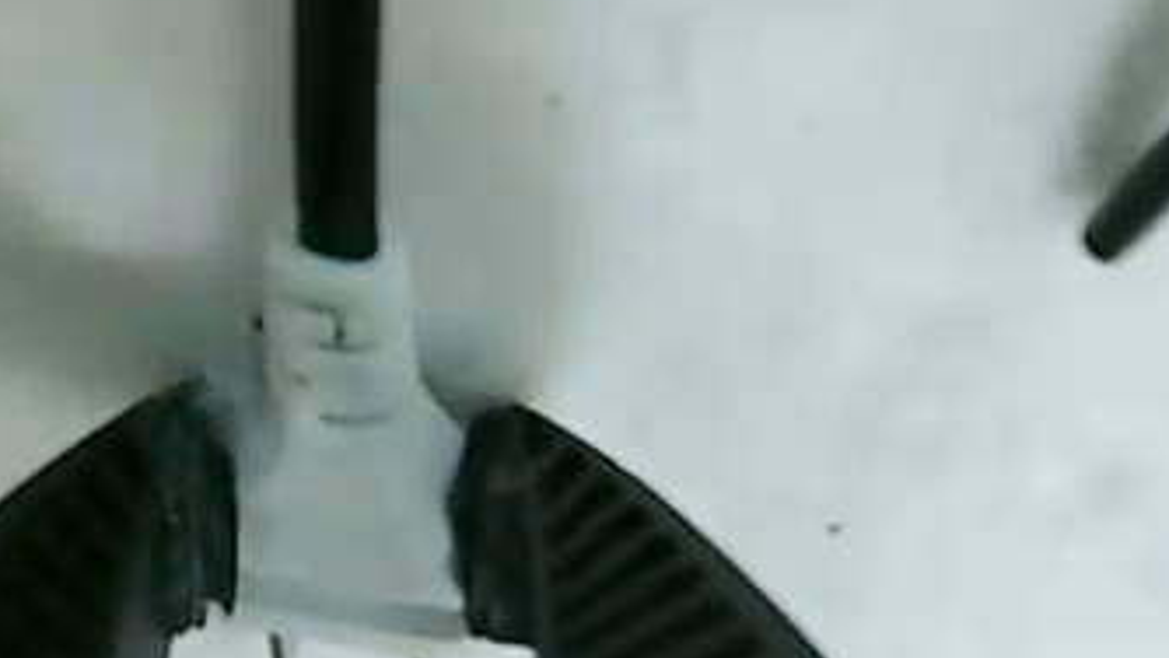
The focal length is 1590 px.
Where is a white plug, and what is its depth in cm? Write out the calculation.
Position in the image: (348, 547)
Endpoints: (230, 450), (461, 445)
Apparent size = √((461 - 230)² + (450 - 445)²) = 231 px
Real size ≈ 1.8 cm
Depth = focal length × real size / apparent size = 1590 × 1.8 / 231 = 12.4 cm
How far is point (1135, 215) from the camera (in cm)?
9.8
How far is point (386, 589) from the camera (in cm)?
12.9
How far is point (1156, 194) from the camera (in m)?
0.097
